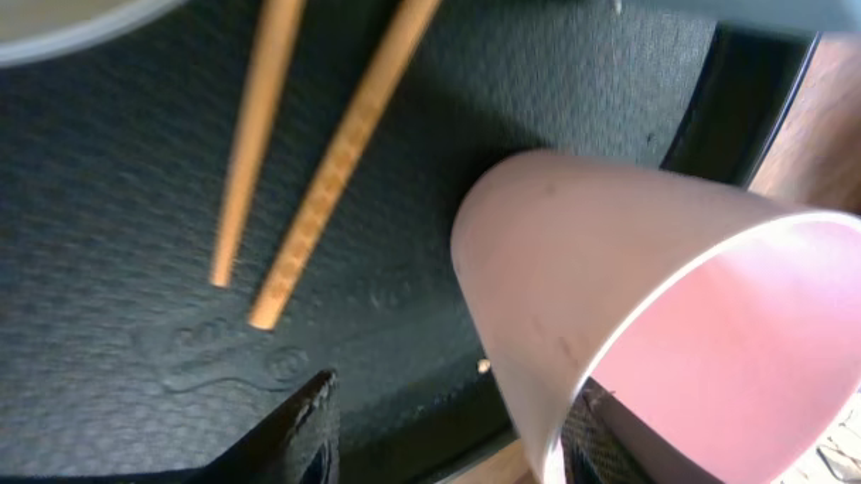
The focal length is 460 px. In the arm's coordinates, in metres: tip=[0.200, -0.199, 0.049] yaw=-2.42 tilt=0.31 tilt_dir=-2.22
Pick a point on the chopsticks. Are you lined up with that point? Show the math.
Chopsticks: pixel (340, 145)
Where the gripper would land: (393, 263)
Error right in the picture ≈ -0.014 m
Error up in the picture ≈ 0.040 m
Picture right, in the arm's axes = (cos(yaw), sin(yaw)) = (cos(-2.42), sin(-2.42)) = (-0.751, -0.661)
Picture up, in the arm's axes = (-sin(yaw), cos(yaw)) = (0.661, -0.751)
Move = error right × picture right + error up × picture up = -0.014 × (-0.751, -0.661) + 0.040 × (0.661, -0.751) = (0.037, -0.021) m
Goal = tip + move = (0.200, -0.199) + (0.037, -0.021) = (0.237, -0.220) m
Length of the move = √(0.037² + (-0.021)²) = 0.043 m
Lined up (within 0.02 m)? 0.043 ≥ 0.02, so no
